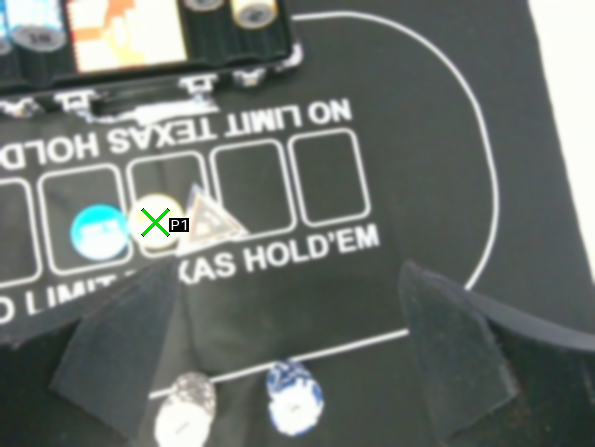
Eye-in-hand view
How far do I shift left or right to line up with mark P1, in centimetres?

12.9 centimeters left.

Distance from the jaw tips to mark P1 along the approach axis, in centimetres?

14.0 centimeters.

